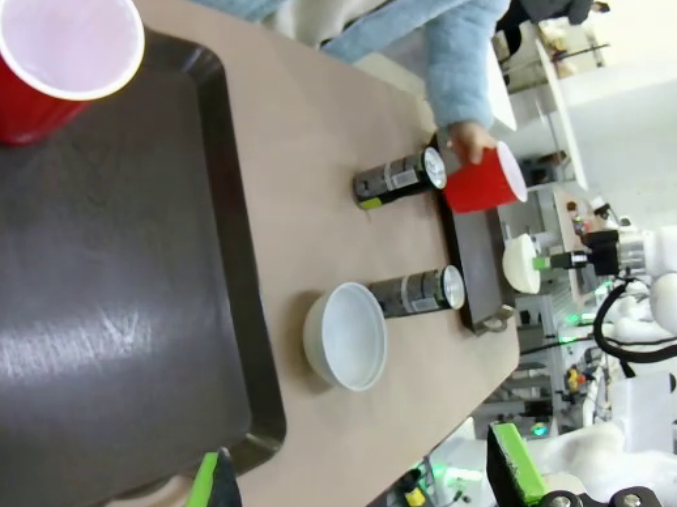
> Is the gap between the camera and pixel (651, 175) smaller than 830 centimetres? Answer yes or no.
yes
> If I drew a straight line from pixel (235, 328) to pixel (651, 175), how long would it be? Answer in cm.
428.1 centimetres
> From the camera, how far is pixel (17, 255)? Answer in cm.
26.8 centimetres
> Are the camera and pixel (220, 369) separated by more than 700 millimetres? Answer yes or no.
no
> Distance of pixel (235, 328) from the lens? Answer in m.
0.418 metres
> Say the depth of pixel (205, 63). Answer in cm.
41.2 centimetres
